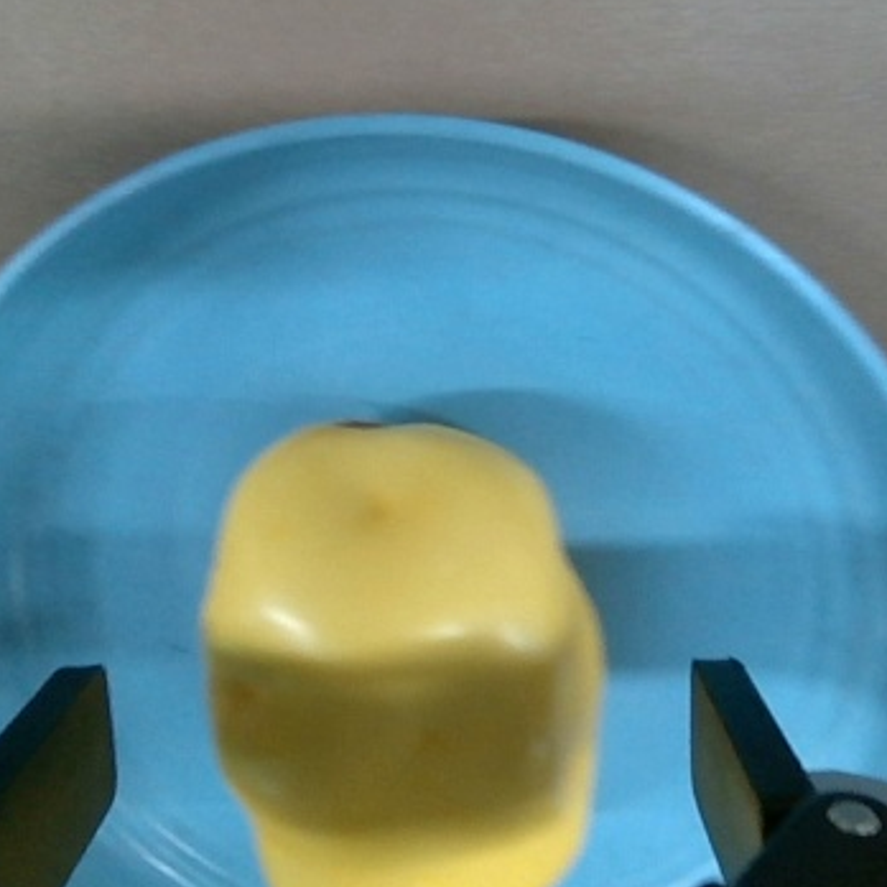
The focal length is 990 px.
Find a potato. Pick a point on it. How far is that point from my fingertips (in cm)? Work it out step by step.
Where the fingertips would meet: pixel (405, 699), depth ≈ 16.4 cm
Potato: pixel (401, 681), depth ≈ 15.8 cm
Forward = object depth - fingertip depth = 15.8 - 16.4 = -0.6 cm
Right of the fingertips ≈ 0.0 cm
Down from the fingertips ≈ -0.5 cm
Total distance = sqrt(forward^2 + right^2 + down^2) = sqrt((-0.6)^2 + 0.0^2 + (-0.5)^2) = 0.8 cm
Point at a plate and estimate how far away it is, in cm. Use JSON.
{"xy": [720, 388], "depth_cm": 17.8}
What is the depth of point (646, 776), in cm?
20.0
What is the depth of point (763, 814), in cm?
11.5
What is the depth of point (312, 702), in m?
0.160
